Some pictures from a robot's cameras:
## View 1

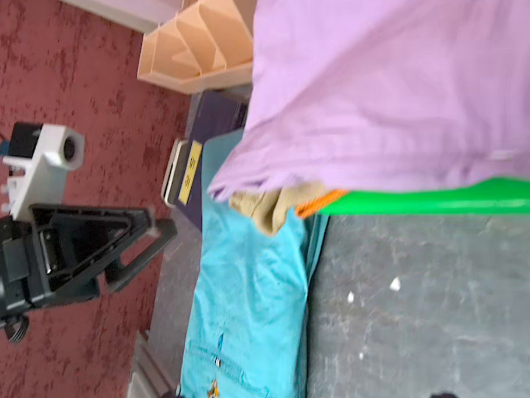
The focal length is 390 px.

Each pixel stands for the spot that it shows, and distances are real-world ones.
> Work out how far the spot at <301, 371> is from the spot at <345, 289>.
8.5 cm
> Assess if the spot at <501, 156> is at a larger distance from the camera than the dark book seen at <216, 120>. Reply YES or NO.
NO
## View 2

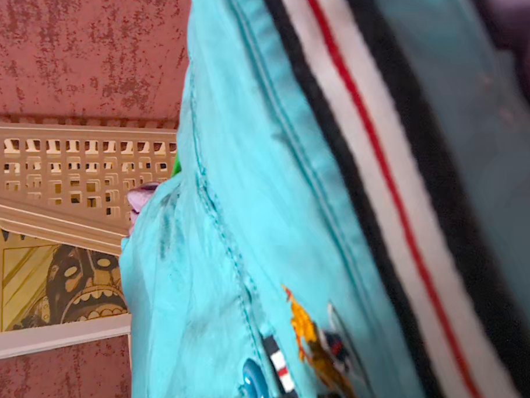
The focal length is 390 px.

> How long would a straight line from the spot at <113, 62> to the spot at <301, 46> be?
41.3 cm
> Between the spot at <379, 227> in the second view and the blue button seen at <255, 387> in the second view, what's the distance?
9.2 cm
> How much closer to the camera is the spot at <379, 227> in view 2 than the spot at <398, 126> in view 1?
8.0 cm
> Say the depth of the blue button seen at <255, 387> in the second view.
13.9 cm
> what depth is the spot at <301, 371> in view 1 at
36.3 cm
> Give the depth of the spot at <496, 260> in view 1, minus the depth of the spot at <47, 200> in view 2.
-26.5 cm
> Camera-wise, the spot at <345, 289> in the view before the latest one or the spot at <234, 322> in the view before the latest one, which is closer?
the spot at <345, 289> in the view before the latest one
